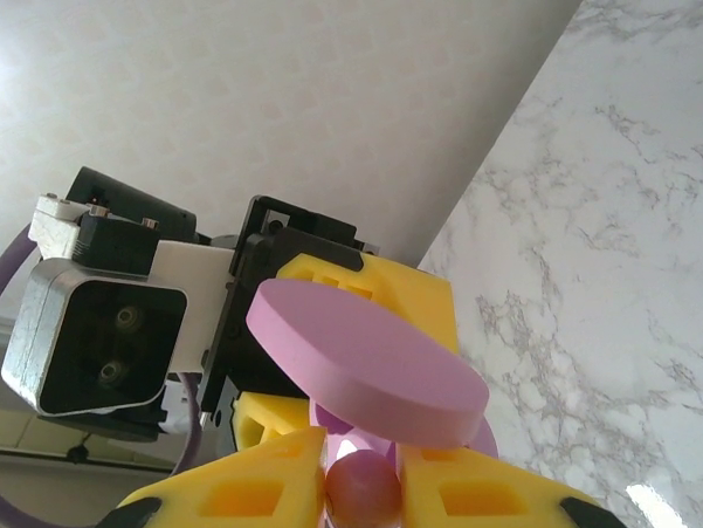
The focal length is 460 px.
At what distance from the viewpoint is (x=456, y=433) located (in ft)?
0.249

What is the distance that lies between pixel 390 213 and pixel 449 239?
0.117 metres

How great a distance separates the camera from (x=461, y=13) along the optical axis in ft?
2.076

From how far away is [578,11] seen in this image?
1.954ft

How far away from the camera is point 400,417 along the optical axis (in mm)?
73

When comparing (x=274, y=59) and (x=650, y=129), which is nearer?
(x=650, y=129)

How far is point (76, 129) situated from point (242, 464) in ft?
2.111

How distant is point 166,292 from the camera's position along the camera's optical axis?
0.488 feet

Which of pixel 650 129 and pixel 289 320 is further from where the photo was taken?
pixel 650 129

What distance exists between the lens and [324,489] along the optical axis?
0.087m

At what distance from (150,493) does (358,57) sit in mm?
644

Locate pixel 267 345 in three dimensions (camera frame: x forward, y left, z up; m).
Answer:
(0.090, 0.016, -0.016)

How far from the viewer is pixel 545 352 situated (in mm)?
477

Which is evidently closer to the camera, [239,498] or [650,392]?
[239,498]

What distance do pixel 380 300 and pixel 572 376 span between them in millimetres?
381

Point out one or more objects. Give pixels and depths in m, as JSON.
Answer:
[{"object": "lid", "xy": [366, 361], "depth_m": 0.080}]

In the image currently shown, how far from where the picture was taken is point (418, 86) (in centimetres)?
66.7

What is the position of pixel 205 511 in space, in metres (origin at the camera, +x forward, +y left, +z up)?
(0.065, 0.021, -0.035)
